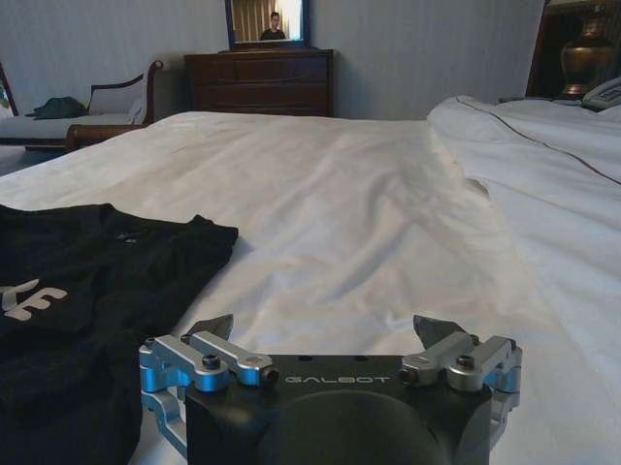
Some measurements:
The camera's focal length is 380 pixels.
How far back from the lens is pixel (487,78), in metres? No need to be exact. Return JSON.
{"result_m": 3.1}
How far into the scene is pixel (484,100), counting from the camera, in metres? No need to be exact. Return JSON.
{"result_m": 3.2}
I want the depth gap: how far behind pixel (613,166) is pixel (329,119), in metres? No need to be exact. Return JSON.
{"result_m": 1.0}
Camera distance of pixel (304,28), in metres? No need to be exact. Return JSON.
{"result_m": 3.1}
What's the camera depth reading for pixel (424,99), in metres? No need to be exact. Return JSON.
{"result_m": 3.3}
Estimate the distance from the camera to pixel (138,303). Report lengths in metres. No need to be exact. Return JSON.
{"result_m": 0.4}
